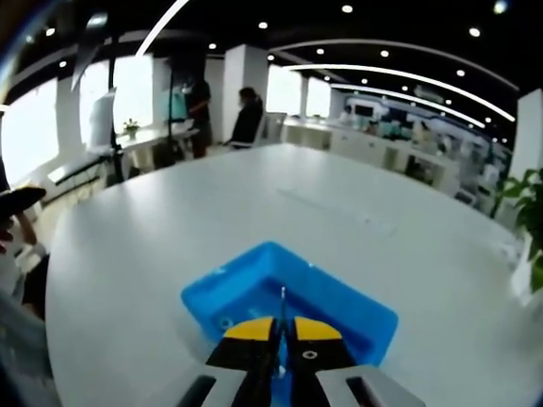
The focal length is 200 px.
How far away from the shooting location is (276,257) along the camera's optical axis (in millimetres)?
227

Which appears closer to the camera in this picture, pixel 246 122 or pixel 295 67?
pixel 246 122

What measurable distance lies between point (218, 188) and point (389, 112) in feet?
16.84

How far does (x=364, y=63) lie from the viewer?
333.7cm

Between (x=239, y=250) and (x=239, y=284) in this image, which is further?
(x=239, y=250)

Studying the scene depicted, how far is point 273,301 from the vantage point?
0.21 metres

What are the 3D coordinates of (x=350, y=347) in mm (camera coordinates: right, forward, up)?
(80, 155, -147)

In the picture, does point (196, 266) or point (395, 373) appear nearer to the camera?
point (395, 373)

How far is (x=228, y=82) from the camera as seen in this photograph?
3324 mm

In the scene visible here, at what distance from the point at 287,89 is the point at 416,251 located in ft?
17.19

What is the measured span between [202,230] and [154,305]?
6.67 inches

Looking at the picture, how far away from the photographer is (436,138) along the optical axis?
3.37 meters

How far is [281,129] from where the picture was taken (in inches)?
80.74

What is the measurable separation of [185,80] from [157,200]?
1.45 meters

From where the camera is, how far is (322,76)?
15.625 feet

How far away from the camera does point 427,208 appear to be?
48.3cm

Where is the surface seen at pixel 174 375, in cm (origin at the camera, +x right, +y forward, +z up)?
(-9.6, 11.9, -15.9)

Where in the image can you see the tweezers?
(283, 303)
